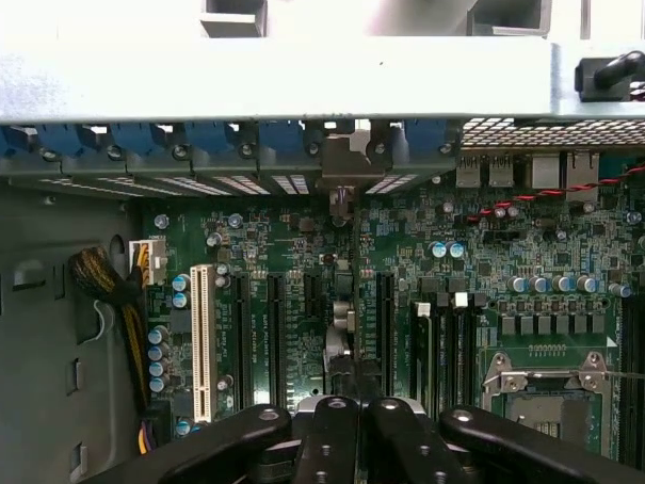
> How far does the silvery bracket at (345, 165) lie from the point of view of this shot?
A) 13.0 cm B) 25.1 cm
A
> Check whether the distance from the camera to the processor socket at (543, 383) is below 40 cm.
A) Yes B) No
A
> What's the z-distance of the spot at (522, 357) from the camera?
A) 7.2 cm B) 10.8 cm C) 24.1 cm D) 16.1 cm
C
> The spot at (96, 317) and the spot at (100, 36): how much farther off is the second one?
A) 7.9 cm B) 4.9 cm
B
